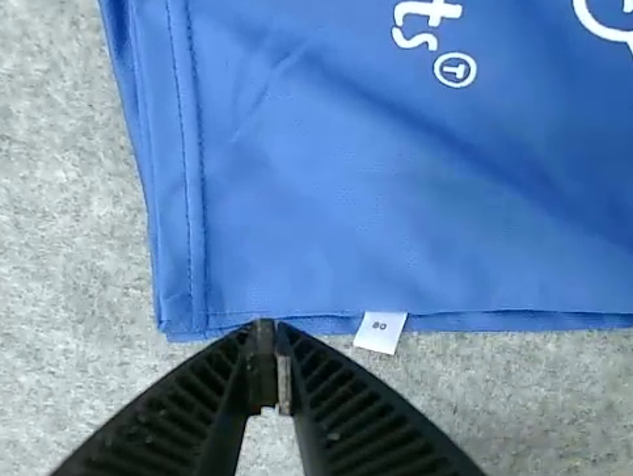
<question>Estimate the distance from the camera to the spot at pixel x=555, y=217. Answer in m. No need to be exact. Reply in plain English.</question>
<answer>It's about 0.20 m away.</answer>
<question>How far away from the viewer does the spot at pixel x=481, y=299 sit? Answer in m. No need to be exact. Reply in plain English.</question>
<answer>Roughly 0.21 m from the viewpoint.</answer>
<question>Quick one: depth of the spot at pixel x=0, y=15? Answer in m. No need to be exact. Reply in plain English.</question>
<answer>Somewhere near 0.19 m.</answer>
